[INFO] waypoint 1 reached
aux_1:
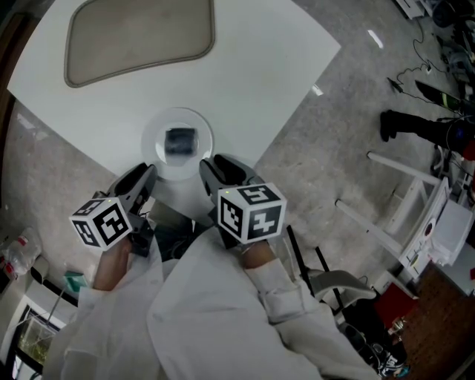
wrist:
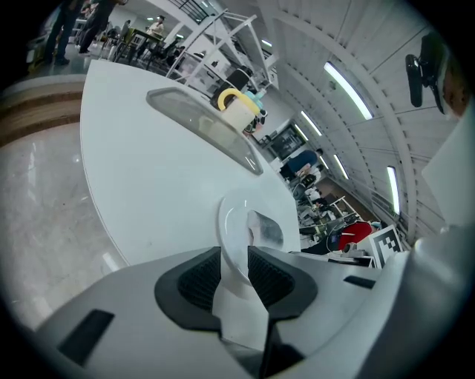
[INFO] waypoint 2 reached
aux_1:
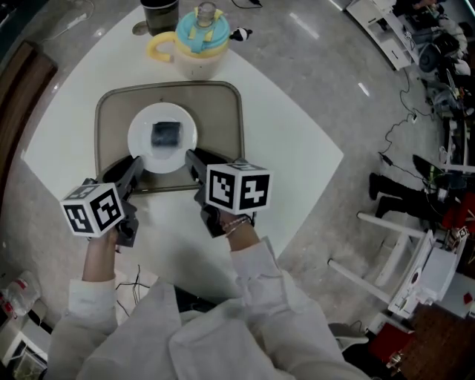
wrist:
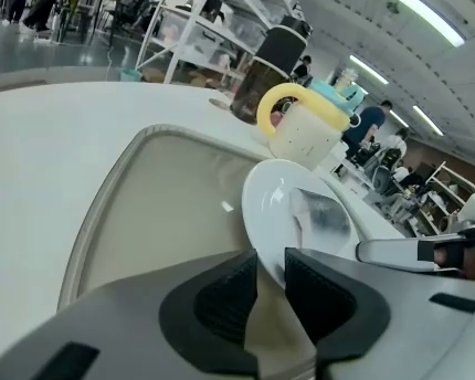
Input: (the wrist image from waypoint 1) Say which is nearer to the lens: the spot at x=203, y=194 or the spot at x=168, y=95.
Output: the spot at x=203, y=194
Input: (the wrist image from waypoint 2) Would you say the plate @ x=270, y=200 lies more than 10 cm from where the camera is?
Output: yes
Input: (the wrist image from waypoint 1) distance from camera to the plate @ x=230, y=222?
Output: 13.5 cm
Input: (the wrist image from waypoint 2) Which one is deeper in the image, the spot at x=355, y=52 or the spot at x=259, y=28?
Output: the spot at x=355, y=52
